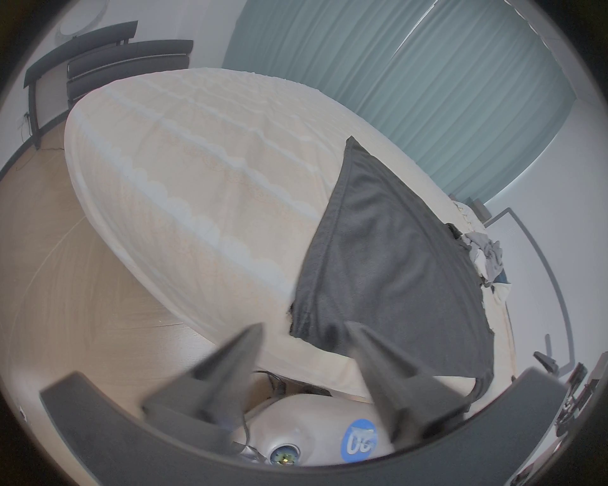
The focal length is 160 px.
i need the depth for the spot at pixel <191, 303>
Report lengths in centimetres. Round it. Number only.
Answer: 13
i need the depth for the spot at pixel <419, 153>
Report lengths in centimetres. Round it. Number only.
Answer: 120
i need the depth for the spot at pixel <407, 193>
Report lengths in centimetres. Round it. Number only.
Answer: 35
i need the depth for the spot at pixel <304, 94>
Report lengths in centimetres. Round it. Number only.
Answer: 57
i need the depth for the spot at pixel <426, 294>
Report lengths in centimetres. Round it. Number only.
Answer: 18
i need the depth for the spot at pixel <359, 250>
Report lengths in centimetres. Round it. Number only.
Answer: 16
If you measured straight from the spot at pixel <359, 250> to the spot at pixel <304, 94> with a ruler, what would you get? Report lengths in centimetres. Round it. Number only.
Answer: 78
